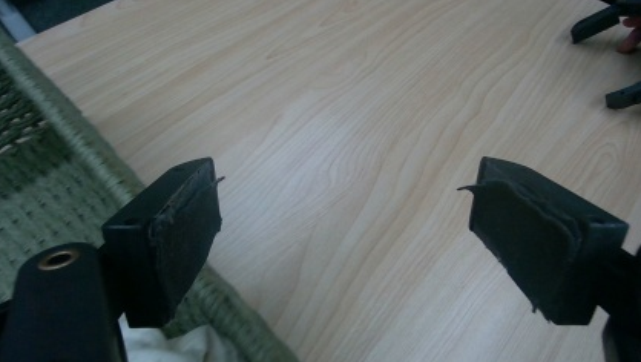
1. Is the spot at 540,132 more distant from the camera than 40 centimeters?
no
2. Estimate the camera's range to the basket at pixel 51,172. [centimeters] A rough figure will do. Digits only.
26
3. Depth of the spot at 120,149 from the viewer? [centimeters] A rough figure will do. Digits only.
27
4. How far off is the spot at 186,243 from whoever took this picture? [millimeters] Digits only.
80
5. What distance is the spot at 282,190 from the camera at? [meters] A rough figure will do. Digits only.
0.26
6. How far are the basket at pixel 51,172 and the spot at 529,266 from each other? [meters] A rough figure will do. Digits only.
0.31
